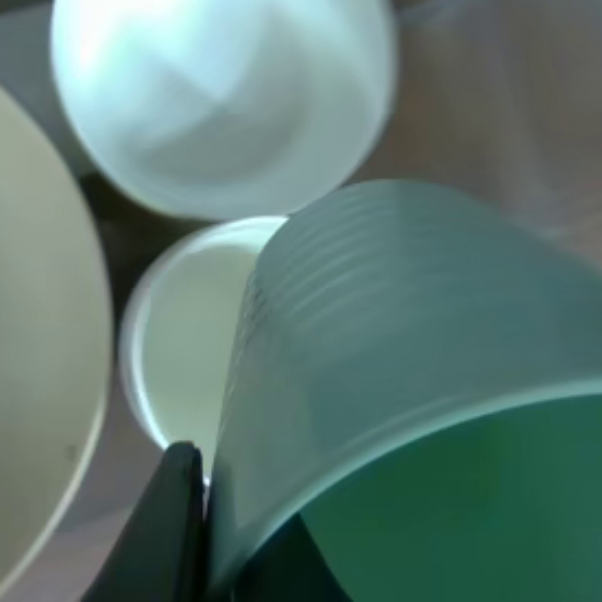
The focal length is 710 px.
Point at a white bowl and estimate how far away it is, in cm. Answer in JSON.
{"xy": [223, 18], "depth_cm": 29.2}
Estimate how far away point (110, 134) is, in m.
0.266
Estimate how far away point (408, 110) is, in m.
0.336
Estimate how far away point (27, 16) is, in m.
0.289
